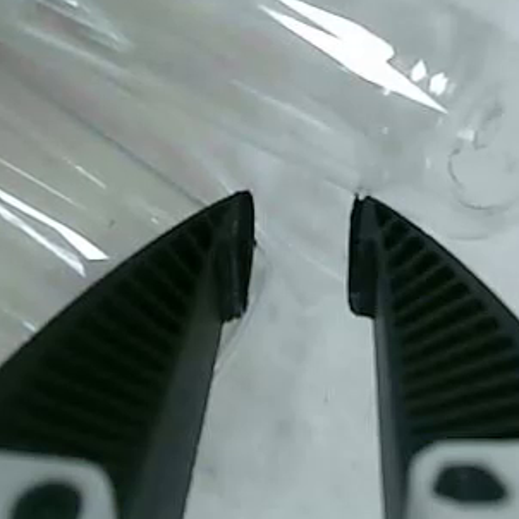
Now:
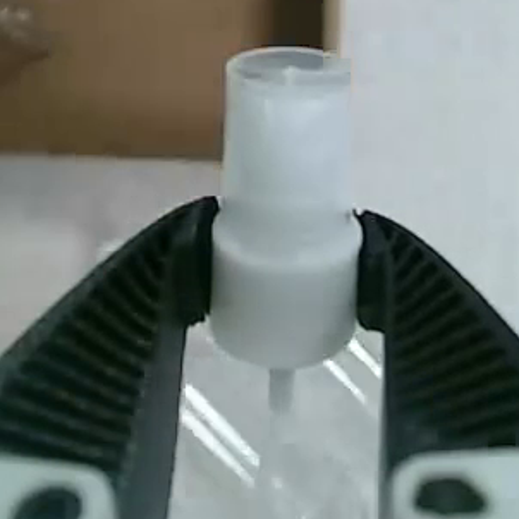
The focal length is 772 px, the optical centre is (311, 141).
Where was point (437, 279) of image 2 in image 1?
on the gripper
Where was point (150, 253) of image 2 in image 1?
on the gripper
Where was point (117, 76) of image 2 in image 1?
out of view
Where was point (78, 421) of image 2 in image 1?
on the gripper
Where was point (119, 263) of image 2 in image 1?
on the gripper
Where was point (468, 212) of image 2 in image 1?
out of view
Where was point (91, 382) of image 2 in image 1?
on the gripper
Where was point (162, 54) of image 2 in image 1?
out of view
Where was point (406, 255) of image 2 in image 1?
on the gripper
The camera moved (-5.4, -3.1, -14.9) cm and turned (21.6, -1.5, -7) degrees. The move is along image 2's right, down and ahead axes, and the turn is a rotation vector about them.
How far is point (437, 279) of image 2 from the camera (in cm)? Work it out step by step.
Same point in image 1: it moves with the camera, so can't triangulate
Depth ≈ 11.7 cm
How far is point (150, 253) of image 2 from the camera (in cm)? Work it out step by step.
Same point in image 1: it moves with the camera, so can't triangulate
Depth ≈ 12.2 cm
